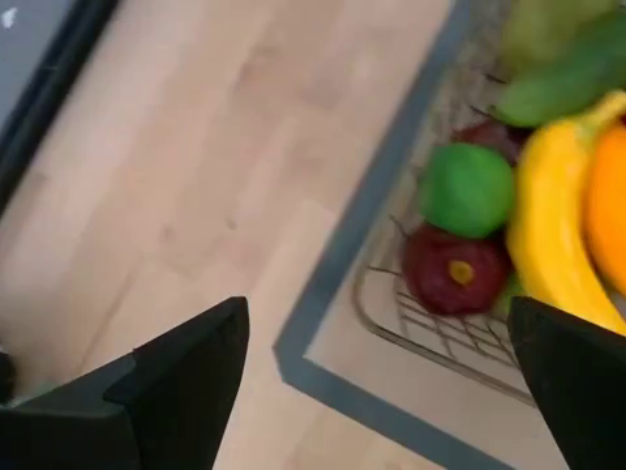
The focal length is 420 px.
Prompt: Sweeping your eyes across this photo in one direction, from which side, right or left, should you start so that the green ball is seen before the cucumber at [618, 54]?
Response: Left.

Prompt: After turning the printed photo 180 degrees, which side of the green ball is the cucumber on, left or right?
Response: Left.

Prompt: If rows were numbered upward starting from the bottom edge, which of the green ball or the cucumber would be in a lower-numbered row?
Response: The green ball.

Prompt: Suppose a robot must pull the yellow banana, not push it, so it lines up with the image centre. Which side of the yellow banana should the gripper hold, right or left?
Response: Left.

